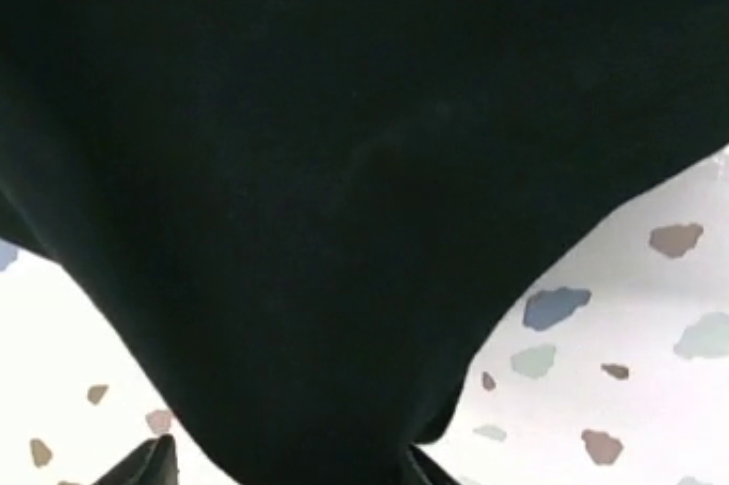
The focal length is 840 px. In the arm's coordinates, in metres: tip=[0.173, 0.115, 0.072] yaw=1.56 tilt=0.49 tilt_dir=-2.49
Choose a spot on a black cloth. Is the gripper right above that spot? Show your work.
Black cloth: at (302, 90)
Where the gripper would land: (353, 327)
Gap right in the image ≈ -0.016 m
Gap up in the image ≈ 0.052 m
Image right, in the arm's axes = (cos(yaw), sin(yaw)) = (cos(1.56), sin(1.56)) = (0.011, 1.000)
Image up, in the arm's axes = (-sin(yaw), cos(yaw)) = (-1.000, 0.011)
Move = gap right * image right + gap up * image up = -0.016 * (0.011, 1.000) + 0.052 * (-1.000, 0.011) = (-0.052, -0.015) m
New position = tip + move = (0.173, 0.115) + (-0.052, -0.015) = (0.121, 0.100) m
Distance to move = sqrt((-0.052)^2 + (-0.015)^2) = 0.054 m
Lined up (within 0.02 m)? 0.054 >= 0.02, so no
